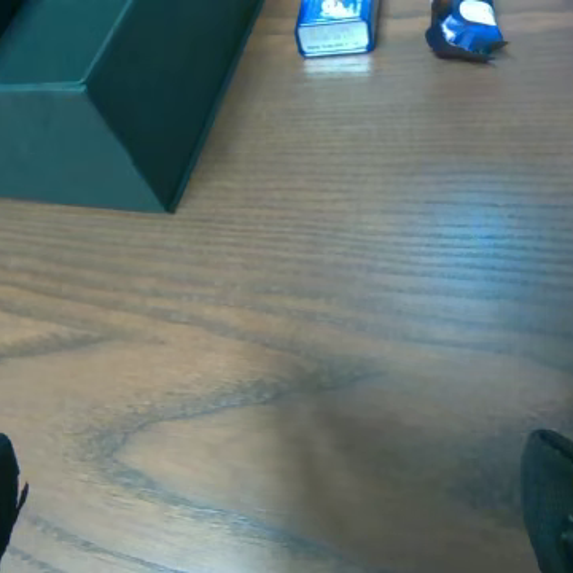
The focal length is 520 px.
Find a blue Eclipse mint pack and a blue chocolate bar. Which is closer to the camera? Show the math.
Blue Eclipse mint pack: pixel (462, 37), depth ≈ 23.5 cm
Blue chocolate bar: pixel (335, 31), depth ≈ 26.3 cm
Depths: 23.5 < 26.3
Closer to the camera: blue Eclipse mint pack
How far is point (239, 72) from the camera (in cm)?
28.8
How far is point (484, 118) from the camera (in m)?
0.232
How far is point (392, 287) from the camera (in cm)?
20.4
